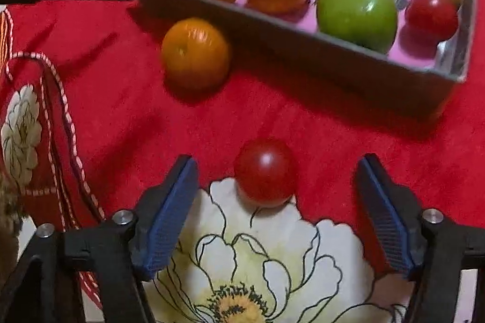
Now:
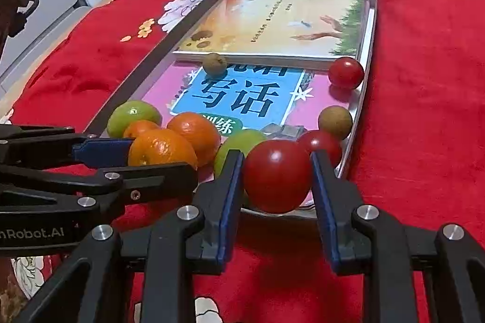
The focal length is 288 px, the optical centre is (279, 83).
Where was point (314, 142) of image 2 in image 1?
[433, 2]
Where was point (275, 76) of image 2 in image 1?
out of view
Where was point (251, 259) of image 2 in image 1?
[344, 130]
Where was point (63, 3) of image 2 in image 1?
out of view
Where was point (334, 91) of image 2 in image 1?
out of view
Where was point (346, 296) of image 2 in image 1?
[456, 188]
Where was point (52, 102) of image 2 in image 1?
out of view
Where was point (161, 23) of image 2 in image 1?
out of view
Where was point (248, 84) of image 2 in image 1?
out of view
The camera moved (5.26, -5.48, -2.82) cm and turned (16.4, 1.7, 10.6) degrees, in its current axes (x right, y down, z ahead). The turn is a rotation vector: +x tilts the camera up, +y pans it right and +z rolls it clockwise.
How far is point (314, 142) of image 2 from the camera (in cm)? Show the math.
Match in image 1: (433, 2)
Lens distortion: too large to triangulate
Depth by eye ≈ 17.5 cm
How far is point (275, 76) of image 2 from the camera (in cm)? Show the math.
Match in image 1: out of view, so can't triangulate
Depth by eye ≈ 27.0 cm
